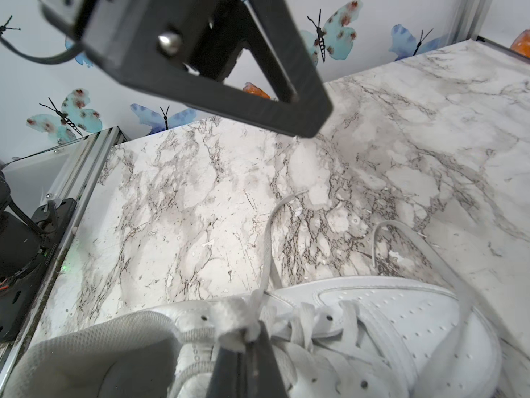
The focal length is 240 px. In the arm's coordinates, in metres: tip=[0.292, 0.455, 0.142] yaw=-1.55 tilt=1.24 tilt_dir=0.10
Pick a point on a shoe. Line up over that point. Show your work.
Shoe: pixel (385, 346)
Spot straight below the gripper: (275, 394)
Offset right in the image ≈ 0.070 m
Offset up in the image ≈ 0.011 m
Image right, in the arm's axes = (cos(yaw), sin(yaw)) = (cos(-1.55), sin(-1.55)) = (0.021, -1.000)
Image up, in the arm's axes = (-sin(yaw), cos(yaw)) = (1.000, 0.021)
Move = offset right · image right + offset up · image up = 0.070 · (0.021, -1.000) + 0.011 · (1.000, 0.021) = (0.012, -0.070) m
New position = tip + move = (0.292, 0.455) + (0.012, -0.070) = (0.304, 0.385) m
Distance to move = √(0.012² + (-0.070)²) = 0.071 m
Already lined up (within 0.02 m)? 0.071 ≥ 0.02, so no
